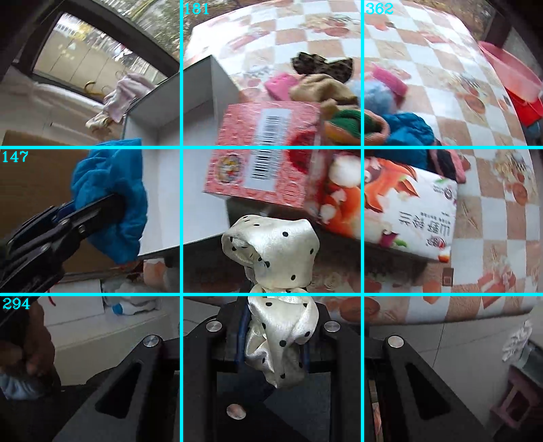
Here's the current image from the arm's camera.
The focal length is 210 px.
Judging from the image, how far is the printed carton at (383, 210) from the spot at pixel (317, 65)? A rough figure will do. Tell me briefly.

That's roughly 217 mm.

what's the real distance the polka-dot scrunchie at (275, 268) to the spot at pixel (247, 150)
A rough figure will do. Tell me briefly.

Best guess: 87 mm.

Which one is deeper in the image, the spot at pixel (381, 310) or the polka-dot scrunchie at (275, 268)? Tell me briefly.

The spot at pixel (381, 310) sits farther back.

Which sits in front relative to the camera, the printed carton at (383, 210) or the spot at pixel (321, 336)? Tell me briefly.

The spot at pixel (321, 336) is the nearer one.

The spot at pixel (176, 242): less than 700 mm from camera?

Yep.

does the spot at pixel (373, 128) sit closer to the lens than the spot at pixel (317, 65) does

Yep.

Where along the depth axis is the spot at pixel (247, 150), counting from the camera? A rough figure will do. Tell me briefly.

I'd estimate 136 mm.

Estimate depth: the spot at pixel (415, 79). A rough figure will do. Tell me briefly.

I'd say 217 mm.

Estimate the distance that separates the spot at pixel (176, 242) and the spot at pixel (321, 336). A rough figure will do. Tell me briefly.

Approximately 318 mm.

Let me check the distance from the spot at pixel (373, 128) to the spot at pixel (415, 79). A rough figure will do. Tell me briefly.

Just about 208 mm.

